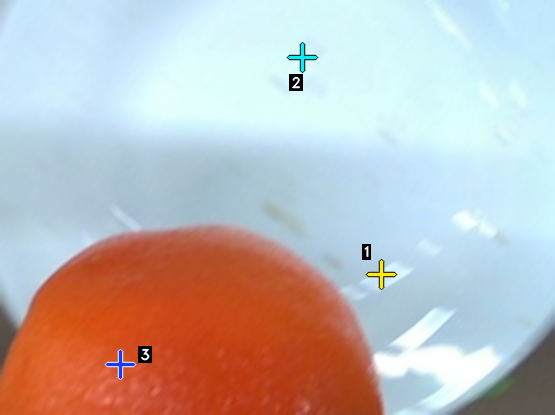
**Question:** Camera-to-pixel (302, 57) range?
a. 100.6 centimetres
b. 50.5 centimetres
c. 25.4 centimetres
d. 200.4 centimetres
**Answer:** c

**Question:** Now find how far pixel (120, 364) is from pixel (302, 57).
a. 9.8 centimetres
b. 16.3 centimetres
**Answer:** b

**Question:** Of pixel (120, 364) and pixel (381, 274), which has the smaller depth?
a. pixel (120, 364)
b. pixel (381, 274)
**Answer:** a

